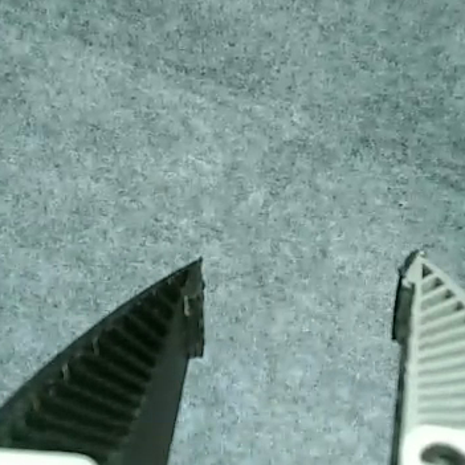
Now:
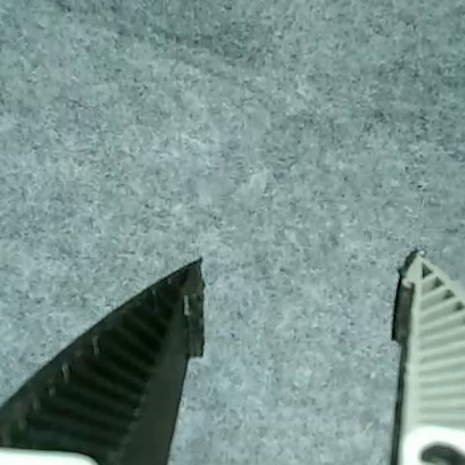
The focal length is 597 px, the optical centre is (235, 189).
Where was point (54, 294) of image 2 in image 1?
[70, 299]
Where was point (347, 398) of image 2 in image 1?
[334, 397]
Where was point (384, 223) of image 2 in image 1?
[369, 237]
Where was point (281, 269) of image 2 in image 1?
[276, 278]
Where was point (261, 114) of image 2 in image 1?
[260, 139]
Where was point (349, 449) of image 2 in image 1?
[335, 444]
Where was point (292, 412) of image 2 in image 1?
[284, 409]
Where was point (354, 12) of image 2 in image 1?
[343, 50]
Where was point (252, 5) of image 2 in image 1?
[253, 43]
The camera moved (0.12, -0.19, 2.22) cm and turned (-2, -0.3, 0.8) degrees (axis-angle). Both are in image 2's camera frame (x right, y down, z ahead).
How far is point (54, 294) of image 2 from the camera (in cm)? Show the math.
Match in image 1: (70, 299)
Lens distortion: small
Without the rotation = (70, 299) rotated by (2, 0.3, -0.8) degrees = (76, 280)
Disparity in x = 76 - 54 = 22 px
Pixels from centre = 76 - 235 = -159 px
Depth = (focal length × move right - pixels from centre × move ahead) / disparity = (597 × 0.12 - (-159) × 2.22) / 22 = (71.64 - (-352.98)) / 22 = 424.62 / 22 = 19.3 cm
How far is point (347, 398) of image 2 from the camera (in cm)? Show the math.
Match in image 1: (334, 397)
Lens distortion: small
Without the rotation = (334, 397) rotated by (2, 0.3, -0.8) degrees = (339, 373)
Disparity in y = 373 - 398 = -25 px
Pixels from centre = 373 - 189 = 184 px
Depth = (focal length × move down - pixels from centre × move ahead) / disparity = (597 × (-0.19) - 184 × 2.22) / (-25) = (-113.43 - 408.48) / (-25) = -521.91 / (-25) = 20.9 cm
